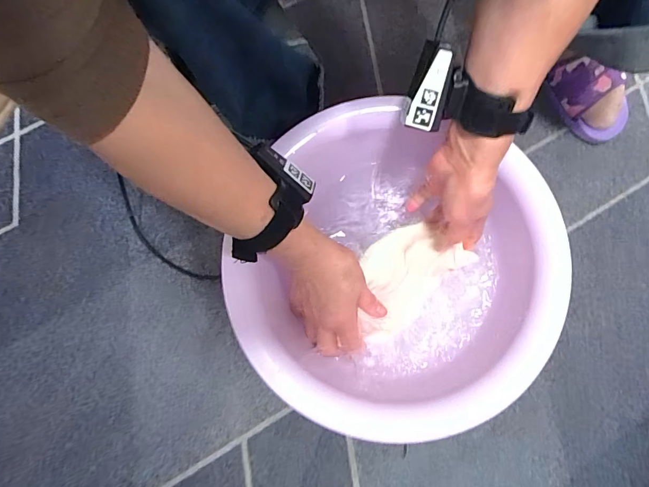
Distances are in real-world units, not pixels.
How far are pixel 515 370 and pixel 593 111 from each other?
39.3 centimetres

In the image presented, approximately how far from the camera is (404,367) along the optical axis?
43.9 centimetres

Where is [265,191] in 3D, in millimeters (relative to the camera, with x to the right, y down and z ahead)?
(-47, -43, 319)

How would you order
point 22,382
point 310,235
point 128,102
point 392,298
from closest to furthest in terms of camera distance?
point 128,102 → point 310,235 → point 392,298 → point 22,382

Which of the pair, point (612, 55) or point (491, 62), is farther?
point (612, 55)

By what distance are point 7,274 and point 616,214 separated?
2.694 feet

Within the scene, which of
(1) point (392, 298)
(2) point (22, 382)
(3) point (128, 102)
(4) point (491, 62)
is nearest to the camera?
(3) point (128, 102)

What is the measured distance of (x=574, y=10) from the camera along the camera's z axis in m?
0.239

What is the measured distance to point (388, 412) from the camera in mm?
365

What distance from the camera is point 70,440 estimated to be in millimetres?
499

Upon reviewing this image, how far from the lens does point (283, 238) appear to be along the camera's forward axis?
33.2 cm

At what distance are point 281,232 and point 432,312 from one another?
0.231 m

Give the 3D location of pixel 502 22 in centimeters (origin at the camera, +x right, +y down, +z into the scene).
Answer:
(12.8, -15.9, 26.1)

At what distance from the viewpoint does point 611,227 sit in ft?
1.610

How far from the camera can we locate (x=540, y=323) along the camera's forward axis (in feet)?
1.170

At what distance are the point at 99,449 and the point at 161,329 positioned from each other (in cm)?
15.2

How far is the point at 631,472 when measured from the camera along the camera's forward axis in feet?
1.408

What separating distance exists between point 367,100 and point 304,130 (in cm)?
7.6

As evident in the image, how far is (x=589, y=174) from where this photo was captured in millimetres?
506

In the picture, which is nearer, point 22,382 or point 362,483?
point 362,483

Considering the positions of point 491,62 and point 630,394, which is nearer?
point 491,62

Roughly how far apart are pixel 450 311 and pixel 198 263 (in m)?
0.333

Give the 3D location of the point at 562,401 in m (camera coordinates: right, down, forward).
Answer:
(0.304, 0.202, 0.455)
